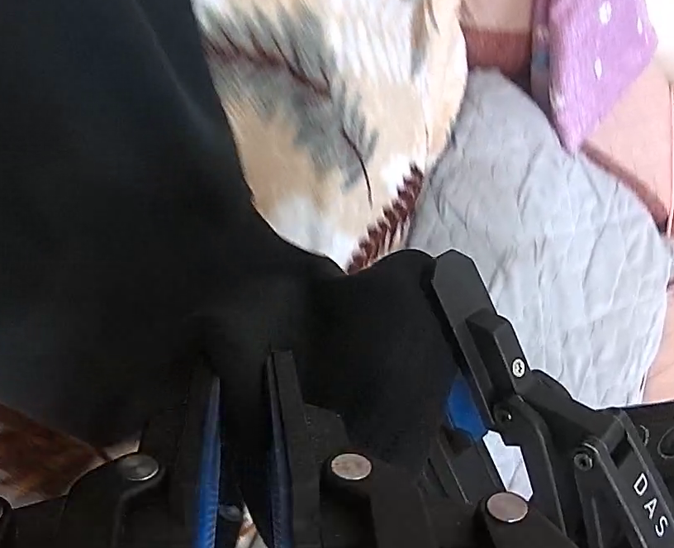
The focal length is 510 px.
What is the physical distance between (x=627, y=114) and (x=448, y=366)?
64.0 centimetres

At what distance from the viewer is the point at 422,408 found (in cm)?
14.0

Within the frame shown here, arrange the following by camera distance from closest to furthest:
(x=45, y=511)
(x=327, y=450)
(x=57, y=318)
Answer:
(x=45, y=511) → (x=327, y=450) → (x=57, y=318)

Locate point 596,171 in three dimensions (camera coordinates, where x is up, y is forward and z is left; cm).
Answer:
(11.3, 54.4, -31.6)

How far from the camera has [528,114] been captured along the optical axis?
0.51 m

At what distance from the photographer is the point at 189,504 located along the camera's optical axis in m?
0.07

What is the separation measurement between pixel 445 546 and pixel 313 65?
21.2 centimetres

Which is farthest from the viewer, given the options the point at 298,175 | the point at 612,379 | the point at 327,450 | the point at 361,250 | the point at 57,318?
the point at 612,379

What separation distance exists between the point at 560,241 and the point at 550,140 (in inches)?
4.34

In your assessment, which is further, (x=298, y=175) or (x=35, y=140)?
(x=298, y=175)

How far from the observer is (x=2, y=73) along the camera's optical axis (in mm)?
73

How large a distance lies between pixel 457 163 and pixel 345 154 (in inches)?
9.11

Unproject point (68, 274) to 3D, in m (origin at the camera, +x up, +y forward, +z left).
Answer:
(-0.001, 0.105, 0.061)

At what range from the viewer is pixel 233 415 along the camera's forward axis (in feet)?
0.35

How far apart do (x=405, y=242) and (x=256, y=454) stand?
38.4cm

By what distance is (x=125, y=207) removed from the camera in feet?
0.37

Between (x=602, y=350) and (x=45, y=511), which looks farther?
(x=602, y=350)

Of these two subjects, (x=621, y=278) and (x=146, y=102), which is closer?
(x=146, y=102)

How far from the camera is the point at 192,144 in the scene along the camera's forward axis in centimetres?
12.2

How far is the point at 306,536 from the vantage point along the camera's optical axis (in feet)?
0.22

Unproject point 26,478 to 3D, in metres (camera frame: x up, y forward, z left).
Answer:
(-0.069, 0.132, 0.096)

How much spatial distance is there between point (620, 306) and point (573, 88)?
9.52 inches

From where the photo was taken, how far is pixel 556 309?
1.571 ft
